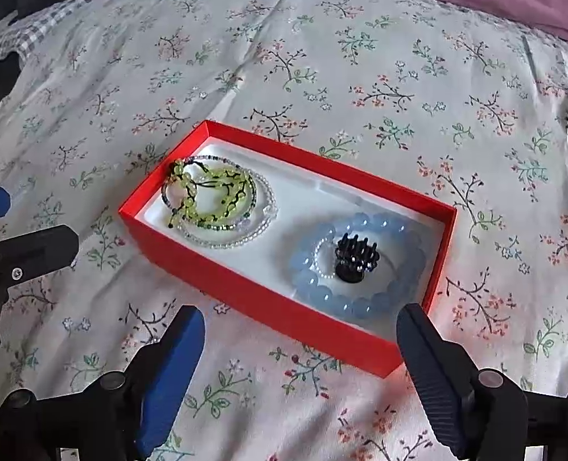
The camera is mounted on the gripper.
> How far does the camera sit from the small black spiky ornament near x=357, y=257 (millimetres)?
approx. 177 mm
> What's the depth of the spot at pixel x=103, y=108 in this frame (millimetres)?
approx. 331 mm
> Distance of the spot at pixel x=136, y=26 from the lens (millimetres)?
approx. 412 mm
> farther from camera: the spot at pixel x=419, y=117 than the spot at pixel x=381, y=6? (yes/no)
no
